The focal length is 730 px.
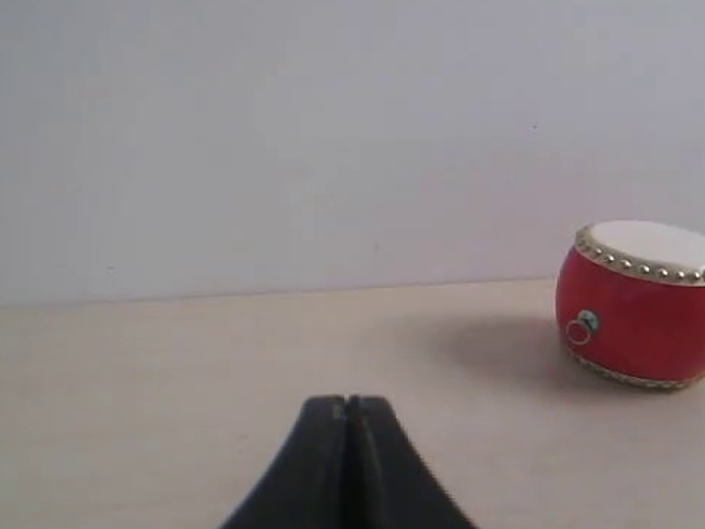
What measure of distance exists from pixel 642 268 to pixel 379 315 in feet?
0.782

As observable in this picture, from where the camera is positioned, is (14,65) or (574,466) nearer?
(574,466)

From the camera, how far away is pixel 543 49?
2.178ft

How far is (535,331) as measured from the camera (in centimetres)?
66.1

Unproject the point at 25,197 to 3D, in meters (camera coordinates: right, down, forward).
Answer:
(-0.274, -0.057, 0.612)

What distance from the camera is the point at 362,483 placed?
3.54 inches

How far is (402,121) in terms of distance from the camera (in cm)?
66.2

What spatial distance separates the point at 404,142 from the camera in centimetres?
67.1

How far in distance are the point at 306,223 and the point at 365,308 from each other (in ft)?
0.320

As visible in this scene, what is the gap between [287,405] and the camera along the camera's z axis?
1.748 feet

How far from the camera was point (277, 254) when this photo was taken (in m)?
0.689

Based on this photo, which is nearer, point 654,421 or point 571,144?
point 654,421

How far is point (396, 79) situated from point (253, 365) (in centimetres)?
27.9

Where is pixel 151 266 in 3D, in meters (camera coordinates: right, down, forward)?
(-0.184, 0.002, 0.665)

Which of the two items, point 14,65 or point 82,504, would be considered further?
point 14,65

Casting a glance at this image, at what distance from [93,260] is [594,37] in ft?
1.633

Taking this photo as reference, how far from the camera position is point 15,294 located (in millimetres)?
647

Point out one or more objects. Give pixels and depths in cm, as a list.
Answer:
- drum [648,305]: 53.7 cm
